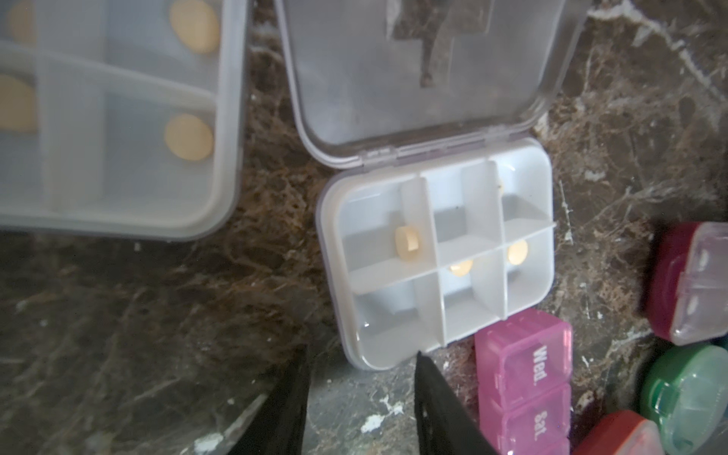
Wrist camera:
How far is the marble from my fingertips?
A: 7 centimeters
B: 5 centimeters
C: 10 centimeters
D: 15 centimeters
A
